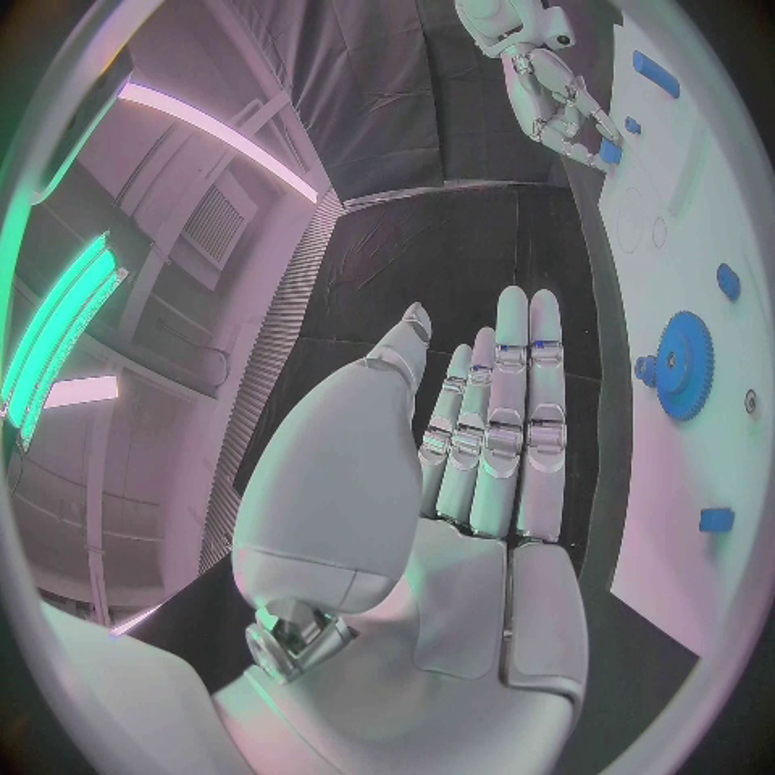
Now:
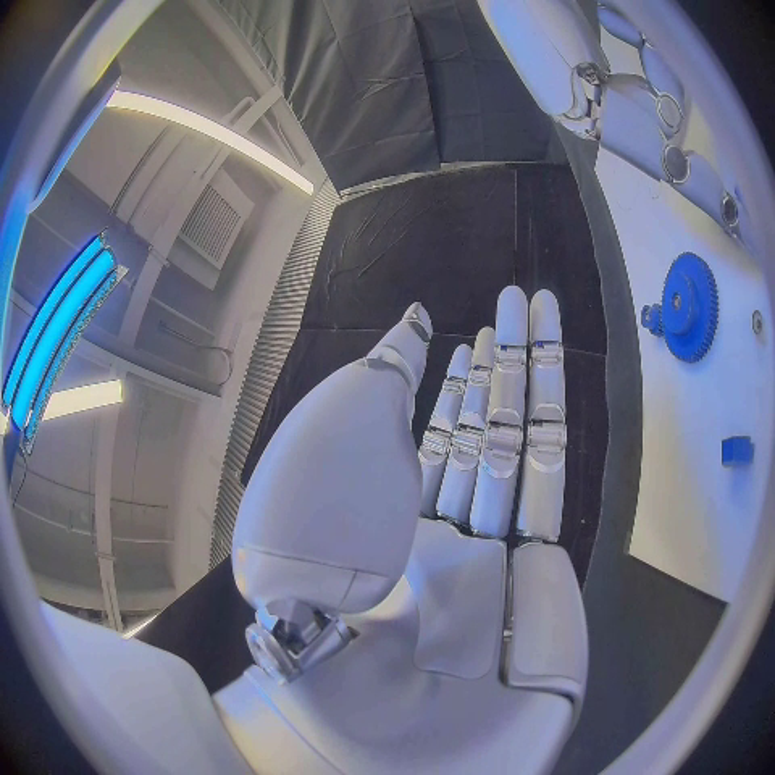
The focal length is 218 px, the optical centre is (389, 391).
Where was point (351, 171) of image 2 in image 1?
[355, 183]
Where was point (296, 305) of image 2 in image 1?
[295, 313]
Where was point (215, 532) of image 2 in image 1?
[206, 534]
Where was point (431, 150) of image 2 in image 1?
[436, 167]
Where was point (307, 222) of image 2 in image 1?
[310, 229]
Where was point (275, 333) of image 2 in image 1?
[273, 339]
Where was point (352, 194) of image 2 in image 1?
[356, 205]
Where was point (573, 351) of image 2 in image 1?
[569, 375]
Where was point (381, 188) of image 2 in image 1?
[385, 201]
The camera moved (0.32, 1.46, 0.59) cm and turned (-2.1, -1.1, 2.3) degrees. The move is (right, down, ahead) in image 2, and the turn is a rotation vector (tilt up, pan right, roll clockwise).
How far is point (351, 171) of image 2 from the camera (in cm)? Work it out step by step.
Same point in image 1: (355, 183)
Lens distortion: too large to triangulate
Depth: about 103.3 cm
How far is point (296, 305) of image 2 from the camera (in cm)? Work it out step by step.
Same point in image 1: (295, 313)
Lens distortion: too large to triangulate
Depth: about 117.9 cm
